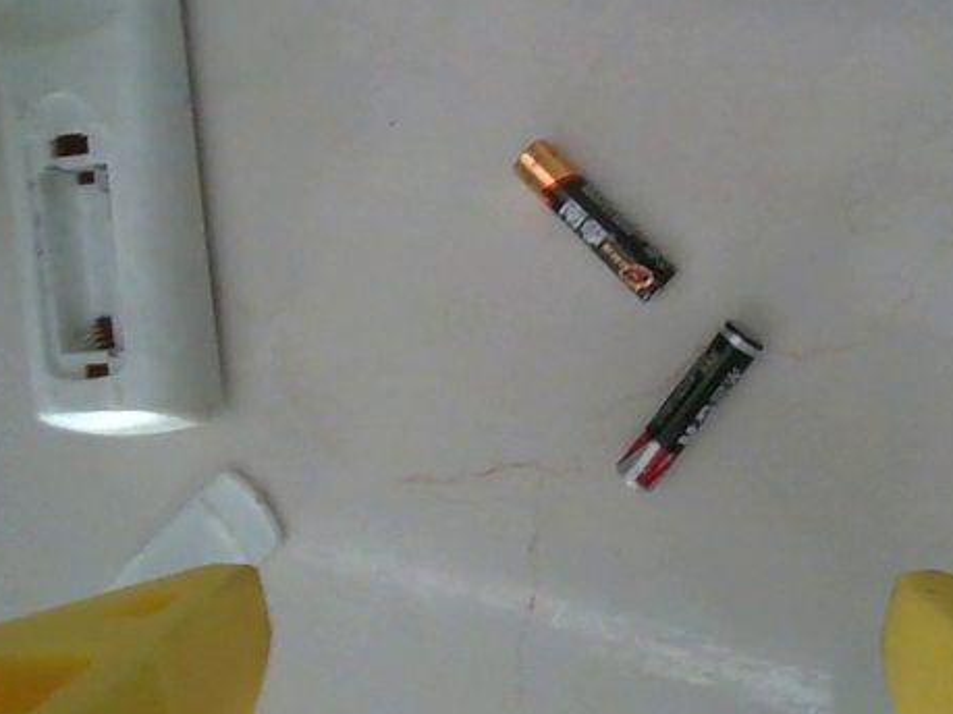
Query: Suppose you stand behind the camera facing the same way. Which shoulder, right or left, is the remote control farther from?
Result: Right
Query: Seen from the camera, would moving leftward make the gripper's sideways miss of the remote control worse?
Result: No
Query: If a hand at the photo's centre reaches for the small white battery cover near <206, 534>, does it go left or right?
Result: Left
